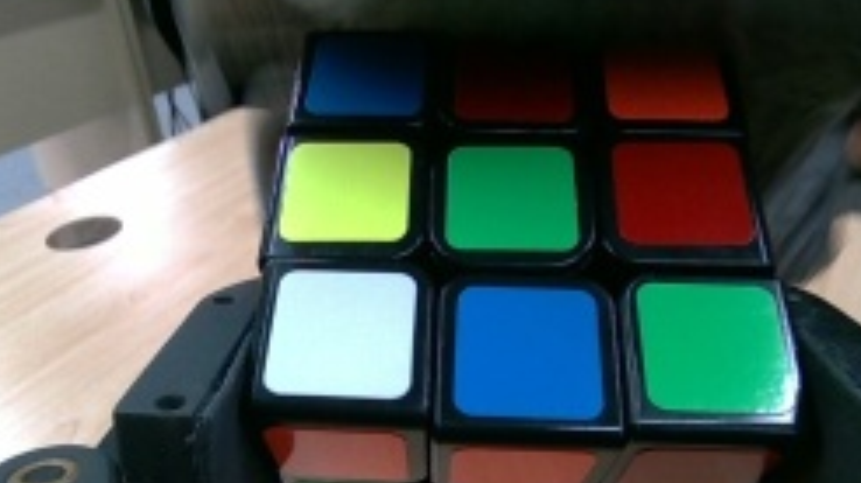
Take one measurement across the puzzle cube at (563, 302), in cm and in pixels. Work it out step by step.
Physical size ≈ 5.9 cm
Opposite edges: (269, 287), (783, 314)
Size in the image = √((783 − 269)² + (314 − 287)²) = 515 px
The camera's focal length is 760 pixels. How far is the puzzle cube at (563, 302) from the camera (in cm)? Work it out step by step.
Depth = focal length × physical size / size in the image = 760 × 5.9 / 515 = 8.7 cm
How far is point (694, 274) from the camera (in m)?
0.088
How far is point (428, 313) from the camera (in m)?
0.086
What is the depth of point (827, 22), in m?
0.104
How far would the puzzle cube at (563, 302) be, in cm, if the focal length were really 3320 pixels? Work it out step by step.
Depth = focal length × physical size / size in the image = 3320 × 5.9 / 515 = 38.0 cm
